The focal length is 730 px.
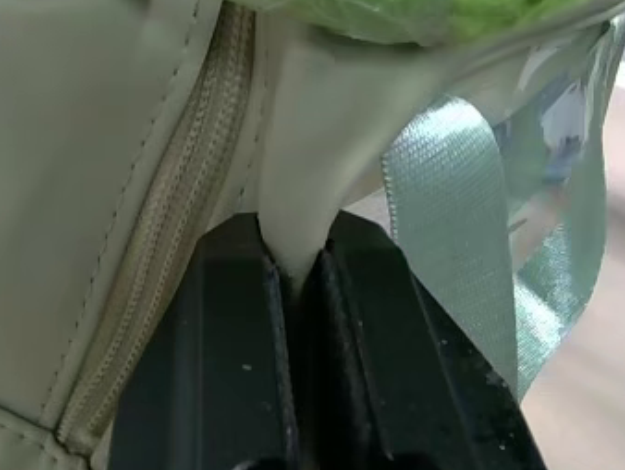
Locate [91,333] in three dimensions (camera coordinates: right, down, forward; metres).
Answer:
(-0.032, 0.014, 0.102)

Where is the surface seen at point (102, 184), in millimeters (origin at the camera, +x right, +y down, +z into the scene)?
(-29, -7, 98)

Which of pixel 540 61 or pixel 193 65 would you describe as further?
pixel 540 61

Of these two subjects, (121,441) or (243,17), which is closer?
(121,441)

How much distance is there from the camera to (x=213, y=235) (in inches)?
3.48

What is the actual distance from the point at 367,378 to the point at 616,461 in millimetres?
229

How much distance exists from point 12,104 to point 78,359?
0.038m

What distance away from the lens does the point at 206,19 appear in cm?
8.8

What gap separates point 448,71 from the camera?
0.299ft

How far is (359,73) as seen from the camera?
83mm

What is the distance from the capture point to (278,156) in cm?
8.8

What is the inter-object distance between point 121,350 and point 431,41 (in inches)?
2.33

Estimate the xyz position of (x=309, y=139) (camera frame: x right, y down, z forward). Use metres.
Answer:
(0.000, -0.011, 0.086)

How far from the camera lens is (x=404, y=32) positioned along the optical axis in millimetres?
78

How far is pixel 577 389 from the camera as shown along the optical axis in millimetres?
291

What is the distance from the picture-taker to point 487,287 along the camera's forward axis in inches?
5.15

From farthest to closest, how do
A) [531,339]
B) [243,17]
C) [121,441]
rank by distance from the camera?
[531,339]
[243,17]
[121,441]

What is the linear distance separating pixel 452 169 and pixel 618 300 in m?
0.278

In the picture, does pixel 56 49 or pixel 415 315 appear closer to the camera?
pixel 415 315

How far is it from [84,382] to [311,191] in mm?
46

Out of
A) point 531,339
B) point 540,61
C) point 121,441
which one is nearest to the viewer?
point 121,441

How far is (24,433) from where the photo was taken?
10.8cm

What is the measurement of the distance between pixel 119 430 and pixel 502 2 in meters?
0.057
